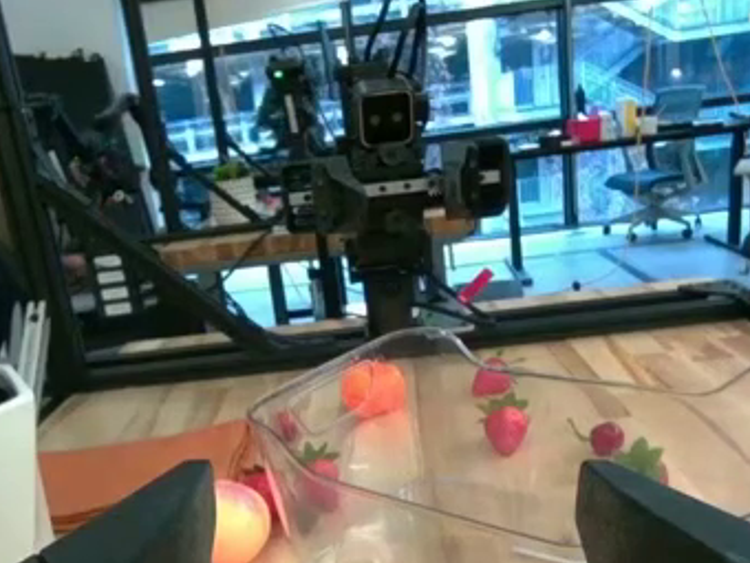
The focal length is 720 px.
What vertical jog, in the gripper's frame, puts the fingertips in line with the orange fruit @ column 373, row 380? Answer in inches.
down 5.1 in
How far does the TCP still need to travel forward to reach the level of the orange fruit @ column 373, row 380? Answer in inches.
14.8 in
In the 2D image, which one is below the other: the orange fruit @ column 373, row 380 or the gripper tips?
the gripper tips
